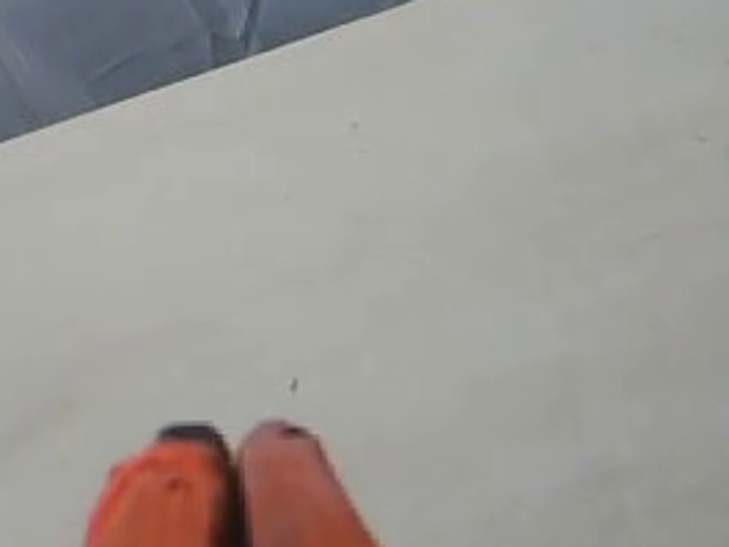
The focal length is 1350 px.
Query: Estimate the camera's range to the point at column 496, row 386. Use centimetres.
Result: 52.9 centimetres
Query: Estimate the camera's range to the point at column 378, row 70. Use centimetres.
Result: 69.2 centimetres
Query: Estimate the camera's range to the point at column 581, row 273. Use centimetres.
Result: 56.5 centimetres
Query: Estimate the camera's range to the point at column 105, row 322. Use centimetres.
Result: 58.9 centimetres
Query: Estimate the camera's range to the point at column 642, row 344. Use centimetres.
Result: 53.2 centimetres
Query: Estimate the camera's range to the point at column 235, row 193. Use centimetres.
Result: 63.8 centimetres
